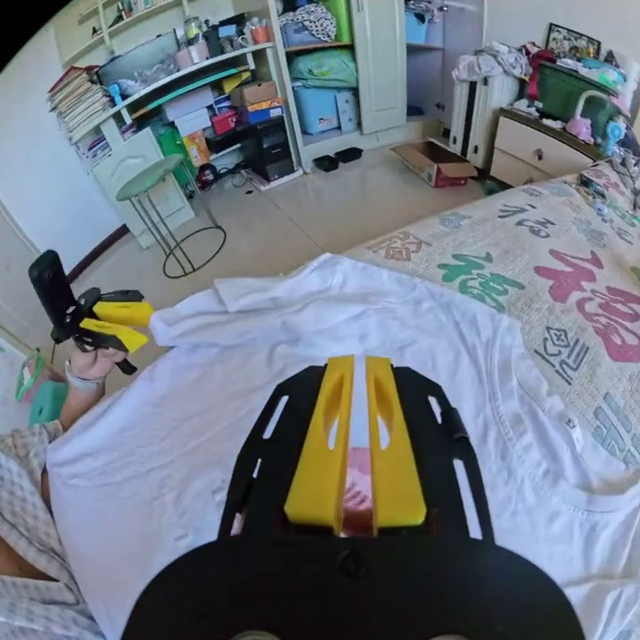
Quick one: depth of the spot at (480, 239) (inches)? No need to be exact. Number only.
13
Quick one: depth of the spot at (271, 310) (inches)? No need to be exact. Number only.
11
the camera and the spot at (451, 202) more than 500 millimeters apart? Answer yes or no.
Yes.
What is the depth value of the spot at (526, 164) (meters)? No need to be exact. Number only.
0.87
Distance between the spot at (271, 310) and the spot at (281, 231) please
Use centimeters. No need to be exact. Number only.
100
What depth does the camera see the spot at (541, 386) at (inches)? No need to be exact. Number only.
7
